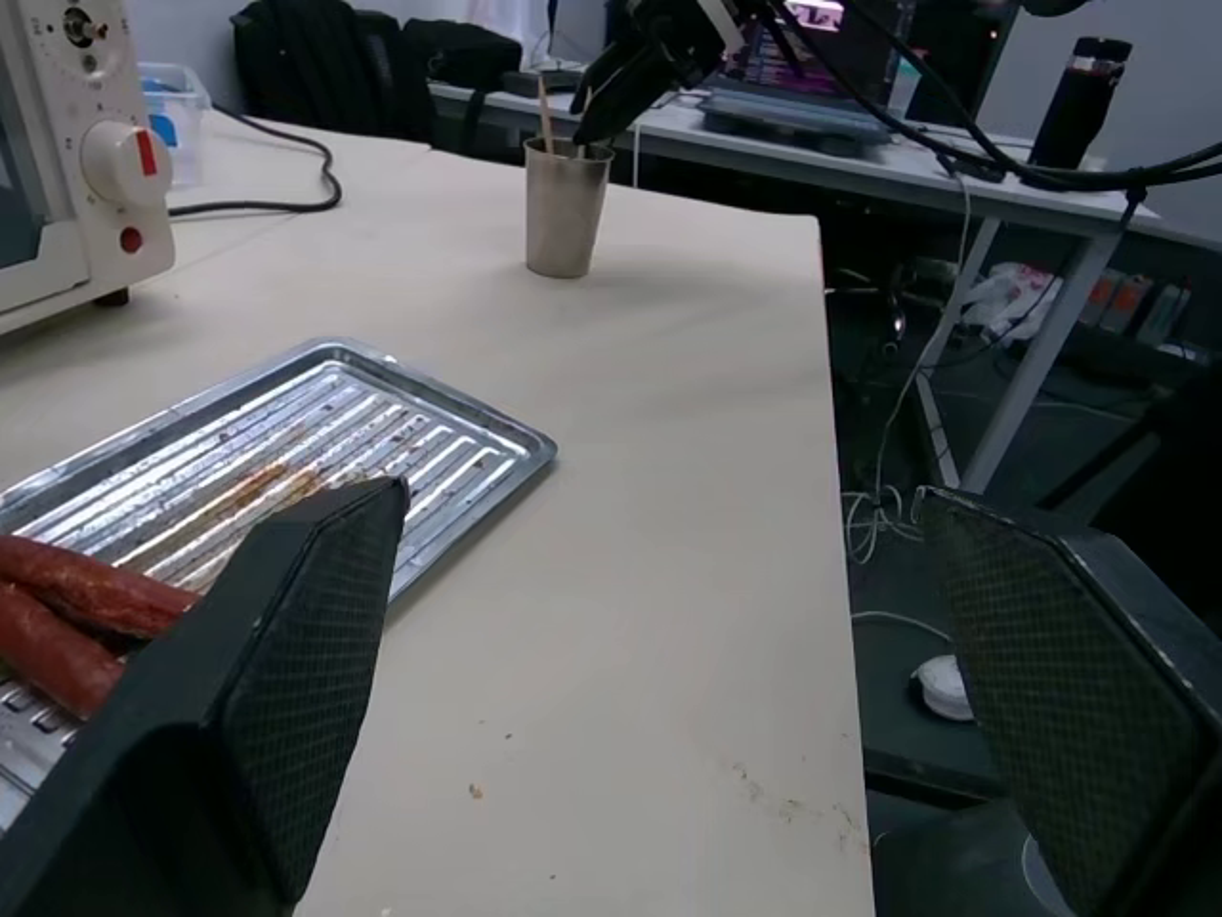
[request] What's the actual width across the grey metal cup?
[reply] about 50 millimeters
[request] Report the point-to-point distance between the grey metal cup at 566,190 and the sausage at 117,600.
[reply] about 379 millimeters
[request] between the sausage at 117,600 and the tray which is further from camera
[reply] the tray
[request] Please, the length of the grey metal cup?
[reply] about 92 millimeters
